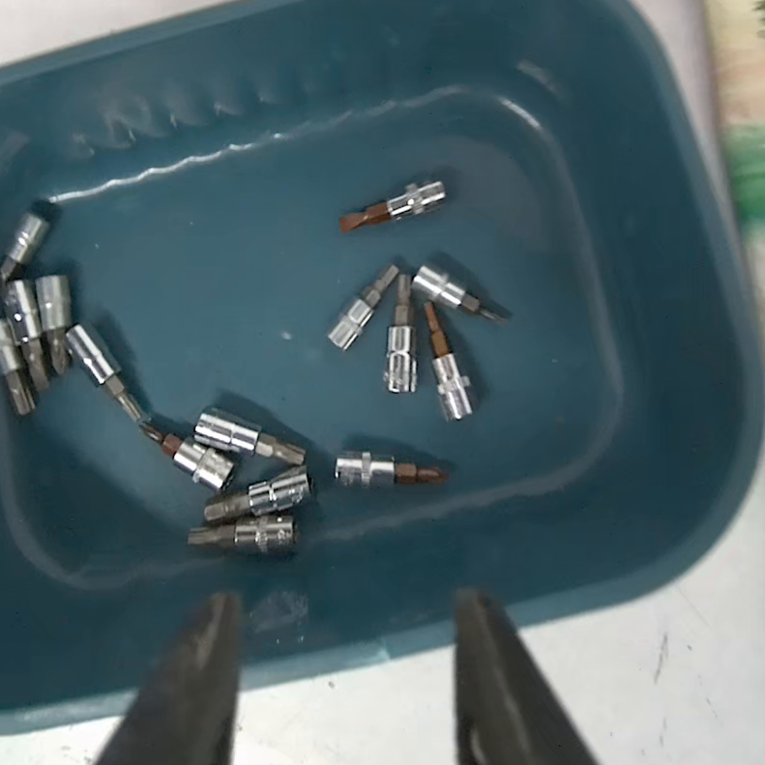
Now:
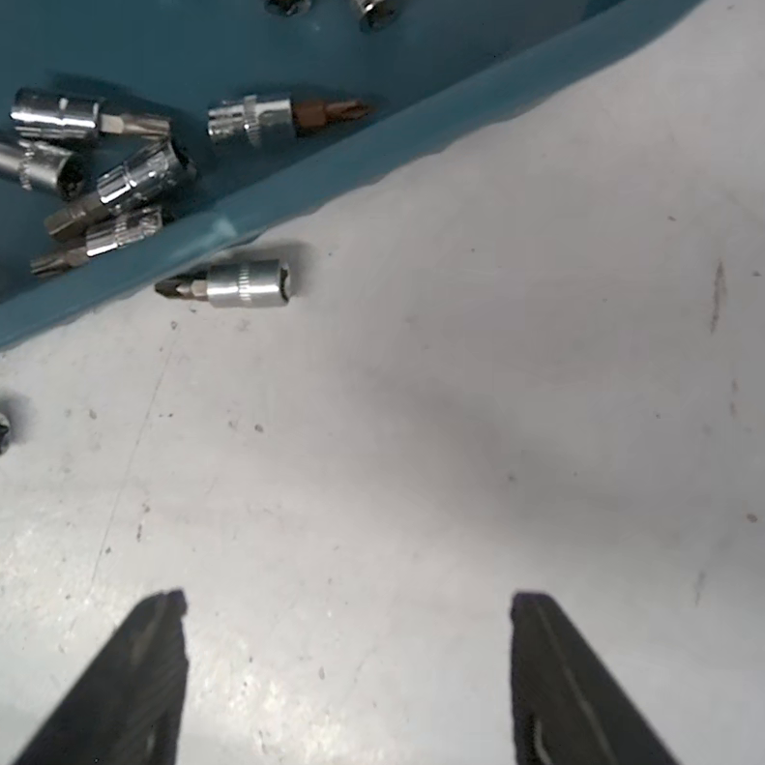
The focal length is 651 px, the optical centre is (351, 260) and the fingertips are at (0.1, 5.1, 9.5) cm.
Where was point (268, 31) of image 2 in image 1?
[381, 399]
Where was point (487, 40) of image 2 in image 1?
[535, 445]
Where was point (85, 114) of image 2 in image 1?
[247, 439]
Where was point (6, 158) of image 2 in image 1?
[186, 459]
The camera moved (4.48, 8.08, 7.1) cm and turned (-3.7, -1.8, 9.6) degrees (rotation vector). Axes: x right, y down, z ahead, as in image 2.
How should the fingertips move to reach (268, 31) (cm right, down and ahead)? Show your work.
Match in image 1: (381, 399)
Lens distortion: small, but non-square pixels can throw off triangulation
Depth ≈ 16.2 cm
Right of the camera ≈ -2.1 cm
Down from the camera ≈ -5.3 cm
From the fingertips = (right, down, depth) − fingertips = (-2.1, -5.3, 16.2) − (0.1, 5.1, 9.5) = (-2.2, -10.4, 6.7) cm
Is that point where the fingertips would close? no
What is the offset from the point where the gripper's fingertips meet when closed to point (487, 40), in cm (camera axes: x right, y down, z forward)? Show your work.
Match in image 1: (535, 445)
Lens distortion: small, but non-square pixels can throw off triangulation
Depth ≈ 15.5 cm
Right of the camera ≈ 3.3 cm
Down from the camera ≈ -4.9 cm
From the fingertips = (right, down, depth) − fingertips = (3.3, -4.9, 15.5) − (0.1, 5.1, 9.5) = (3.2, -10.0, 6.0) cm
Is that point where the fingertips would close? no
